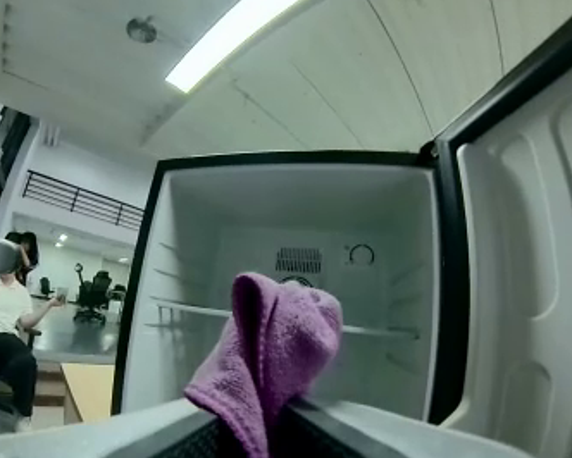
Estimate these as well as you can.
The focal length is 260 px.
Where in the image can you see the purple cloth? 266,386
